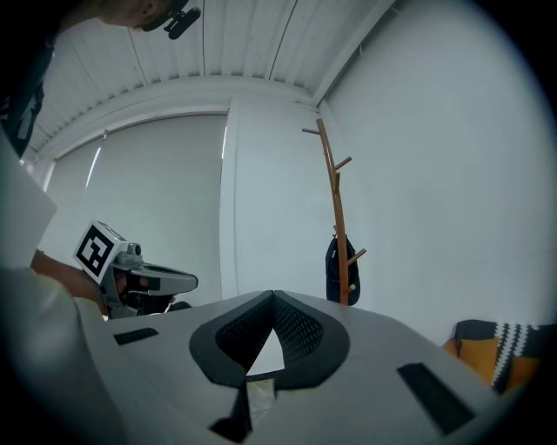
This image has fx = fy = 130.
Question: Give the 3D distance separating point (211, 208) and point (183, 139). (Unit: cm) Answer in JSON.
Answer: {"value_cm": 73.4}

Question: whats closer to the camera point (384, 293) or point (183, 139)
Answer in JSON.
Answer: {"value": "point (384, 293)"}

Question: What's the z-distance of point (330, 206) from the camera (cm)? Answer in JSON.
Answer: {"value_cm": 102.9}

Question: How far is point (312, 248) from me, looking through this camera (cm)? Answer in JSON.
Answer: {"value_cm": 93.3}

Question: what is distance of point (355, 203) to the camera
(Unit: cm) Answer in JSON.
Answer: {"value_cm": 98.1}

Question: Based on this photo, what's the distance between point (355, 203) and point (384, 293) (cm)? Answer in JSON.
Answer: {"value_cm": 71.4}

Question: Not the pixel distance, the real one: how far is point (312, 248) from point (330, 206) (cm)? Answer in JSON.
Answer: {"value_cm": 38.1}

Question: What distance is point (381, 152) from the camera at (cm)? Answer in JSON.
Answer: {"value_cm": 71.8}

